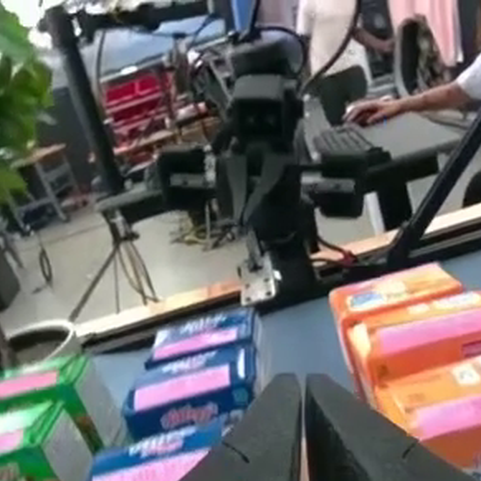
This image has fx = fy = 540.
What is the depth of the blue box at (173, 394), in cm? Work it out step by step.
Real size ≈ 7.5 cm
Endpoints: (122, 405), (258, 378)
Size in the image = √((258 − 122)² + (405 − 378)²) = 139 px
Distance from the camera = focal length × real size ÷ size in the image = 540 × 7.5 ÷ 139 = 29.1 cm
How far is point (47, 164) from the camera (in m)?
5.781
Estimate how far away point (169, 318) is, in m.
0.810
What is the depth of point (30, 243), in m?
5.614
